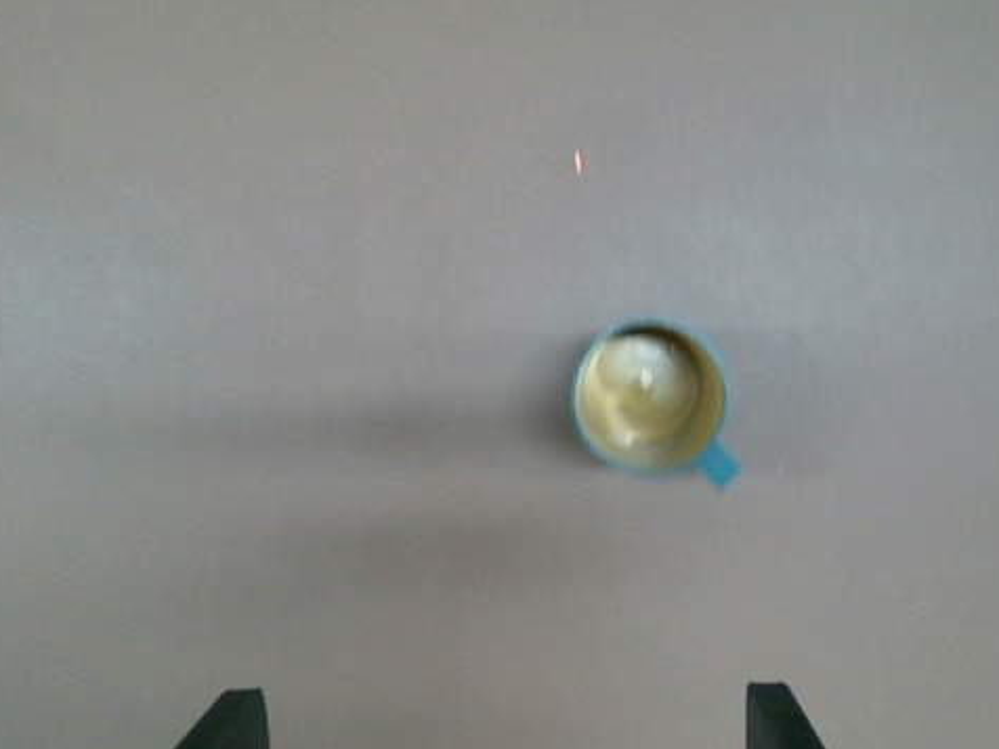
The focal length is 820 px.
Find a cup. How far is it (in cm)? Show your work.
Pixel: (651, 384)
Opposite edges: (573, 380), (726, 409)
Span in pixels = √((726 − 573)² + (409 − 380)²) = 156 px
Real span ≈ 9.4 cm
Distance from the camera = focal length × real span ÷ span in pixels = 820 × 9.4 ÷ 156 = 49.4 cm
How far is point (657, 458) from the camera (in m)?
0.494
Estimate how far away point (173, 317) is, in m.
0.530
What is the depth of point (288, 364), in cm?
52.7
